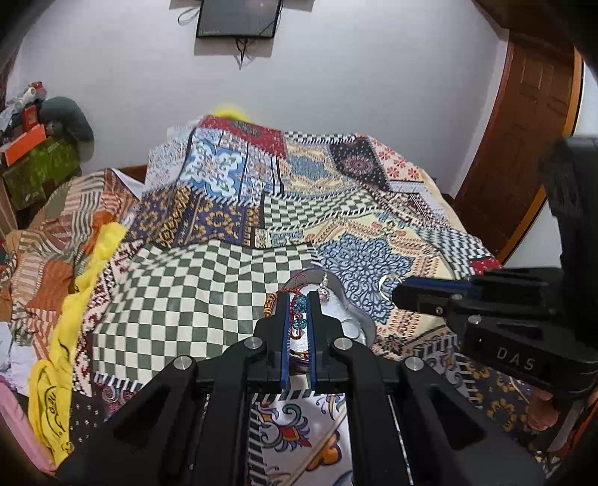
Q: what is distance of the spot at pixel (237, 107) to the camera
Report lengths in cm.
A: 109.1 cm
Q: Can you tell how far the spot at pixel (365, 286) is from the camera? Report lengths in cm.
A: 25.3 cm
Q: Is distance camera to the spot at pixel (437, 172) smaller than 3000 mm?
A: yes
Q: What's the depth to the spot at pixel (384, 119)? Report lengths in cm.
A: 132.0 cm
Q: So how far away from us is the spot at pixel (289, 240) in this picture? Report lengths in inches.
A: 12.9 in
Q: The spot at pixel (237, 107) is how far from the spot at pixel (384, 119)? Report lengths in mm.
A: 943 mm
